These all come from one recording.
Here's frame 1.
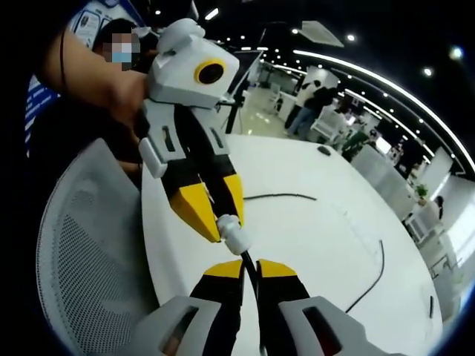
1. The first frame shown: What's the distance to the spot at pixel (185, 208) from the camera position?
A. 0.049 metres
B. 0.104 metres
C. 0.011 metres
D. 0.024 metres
B
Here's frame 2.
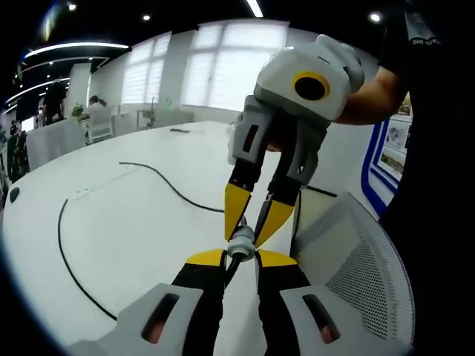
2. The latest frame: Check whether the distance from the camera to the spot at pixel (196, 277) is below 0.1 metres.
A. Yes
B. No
A
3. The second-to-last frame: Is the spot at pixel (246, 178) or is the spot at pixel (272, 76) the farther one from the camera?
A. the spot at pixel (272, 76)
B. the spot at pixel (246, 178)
A
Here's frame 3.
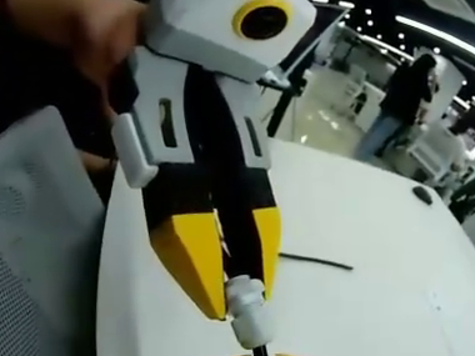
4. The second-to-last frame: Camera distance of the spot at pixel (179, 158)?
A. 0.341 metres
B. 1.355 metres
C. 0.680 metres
C
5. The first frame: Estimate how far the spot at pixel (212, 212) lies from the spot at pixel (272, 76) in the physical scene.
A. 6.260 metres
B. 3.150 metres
A
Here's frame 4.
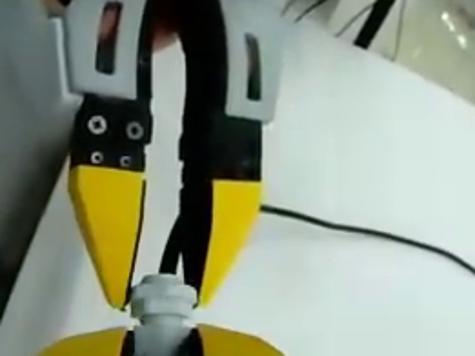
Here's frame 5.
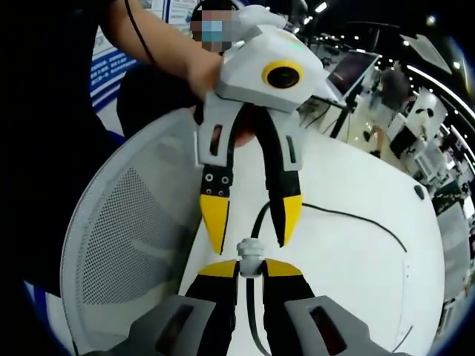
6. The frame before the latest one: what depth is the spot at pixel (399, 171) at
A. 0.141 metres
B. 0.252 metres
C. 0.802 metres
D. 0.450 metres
D
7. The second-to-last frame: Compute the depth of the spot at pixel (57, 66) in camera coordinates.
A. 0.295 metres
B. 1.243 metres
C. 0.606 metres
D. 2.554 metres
A
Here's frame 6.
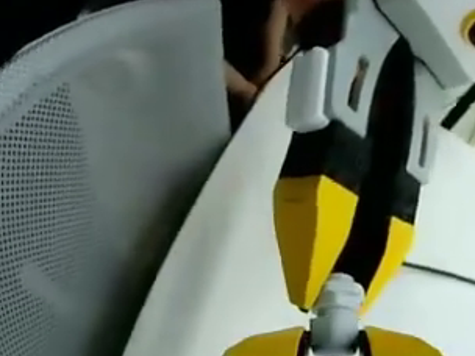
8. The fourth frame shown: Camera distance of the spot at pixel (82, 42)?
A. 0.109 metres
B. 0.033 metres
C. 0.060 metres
A
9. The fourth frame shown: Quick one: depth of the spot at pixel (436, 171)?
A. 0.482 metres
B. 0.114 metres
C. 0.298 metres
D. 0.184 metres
A
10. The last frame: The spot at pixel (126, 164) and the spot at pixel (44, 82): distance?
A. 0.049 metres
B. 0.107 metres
B
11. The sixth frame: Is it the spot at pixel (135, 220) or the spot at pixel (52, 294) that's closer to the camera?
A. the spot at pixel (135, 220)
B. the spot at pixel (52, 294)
B
